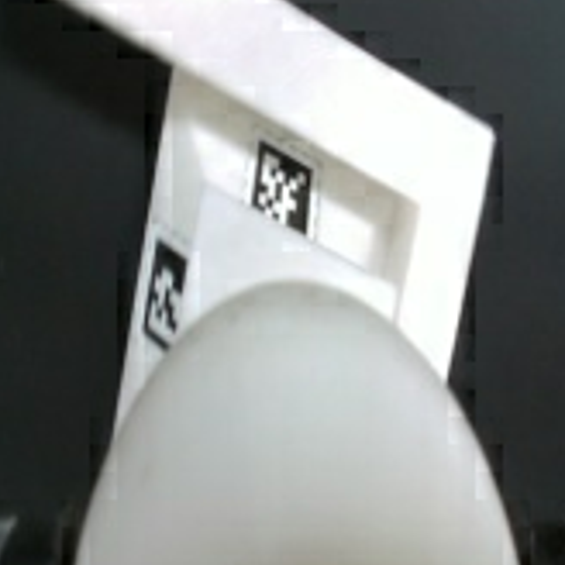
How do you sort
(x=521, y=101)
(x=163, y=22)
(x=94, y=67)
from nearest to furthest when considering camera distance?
(x=163, y=22), (x=94, y=67), (x=521, y=101)

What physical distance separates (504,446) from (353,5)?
118 mm

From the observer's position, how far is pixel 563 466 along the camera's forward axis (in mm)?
232

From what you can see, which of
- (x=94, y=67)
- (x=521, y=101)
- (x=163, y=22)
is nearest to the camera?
(x=163, y=22)

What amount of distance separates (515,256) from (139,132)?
148 millimetres

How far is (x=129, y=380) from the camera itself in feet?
0.624

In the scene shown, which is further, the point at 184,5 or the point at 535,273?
the point at 535,273

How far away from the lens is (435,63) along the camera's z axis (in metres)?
0.209

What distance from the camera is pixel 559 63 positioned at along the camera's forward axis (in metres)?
0.216

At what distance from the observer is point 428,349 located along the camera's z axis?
18.8 cm

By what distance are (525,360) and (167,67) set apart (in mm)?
156

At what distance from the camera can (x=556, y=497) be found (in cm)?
23.3

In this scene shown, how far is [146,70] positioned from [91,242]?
1.60 inches

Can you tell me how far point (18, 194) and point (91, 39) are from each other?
0.041 metres

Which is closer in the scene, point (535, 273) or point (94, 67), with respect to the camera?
point (94, 67)

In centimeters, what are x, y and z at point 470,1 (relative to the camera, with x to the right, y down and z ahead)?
(7.1, -6.0, 20.8)

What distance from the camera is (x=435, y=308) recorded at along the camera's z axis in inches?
7.36

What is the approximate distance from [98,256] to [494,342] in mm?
156

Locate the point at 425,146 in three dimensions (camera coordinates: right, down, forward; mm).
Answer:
(47, -25, 182)

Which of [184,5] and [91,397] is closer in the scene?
[184,5]

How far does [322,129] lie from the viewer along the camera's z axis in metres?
0.175

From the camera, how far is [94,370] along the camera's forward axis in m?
0.201

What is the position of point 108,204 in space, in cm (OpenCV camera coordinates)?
(-6.4, -1.6, 19.6)
